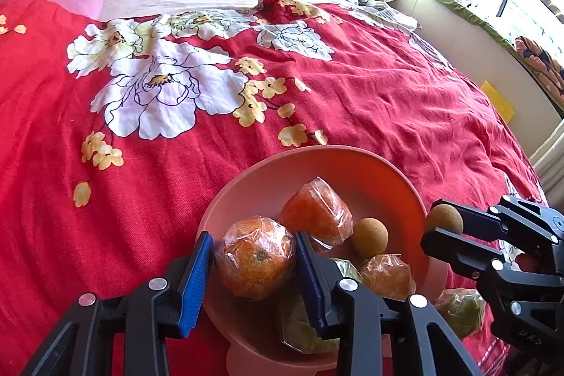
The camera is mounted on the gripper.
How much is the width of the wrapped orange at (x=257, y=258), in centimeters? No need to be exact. Approx. 4 cm
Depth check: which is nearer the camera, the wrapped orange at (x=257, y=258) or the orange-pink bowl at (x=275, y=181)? The wrapped orange
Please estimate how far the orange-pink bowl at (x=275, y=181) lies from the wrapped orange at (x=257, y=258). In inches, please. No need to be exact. Approx. 2 in
